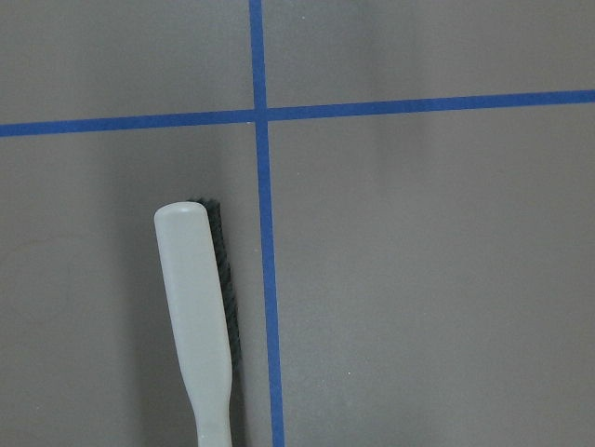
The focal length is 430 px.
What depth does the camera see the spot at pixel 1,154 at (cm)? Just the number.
35.0
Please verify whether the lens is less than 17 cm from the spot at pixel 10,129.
No.
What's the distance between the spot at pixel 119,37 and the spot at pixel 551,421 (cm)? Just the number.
47.2
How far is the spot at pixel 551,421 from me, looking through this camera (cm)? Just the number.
35.6
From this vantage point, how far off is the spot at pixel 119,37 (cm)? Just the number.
34.1
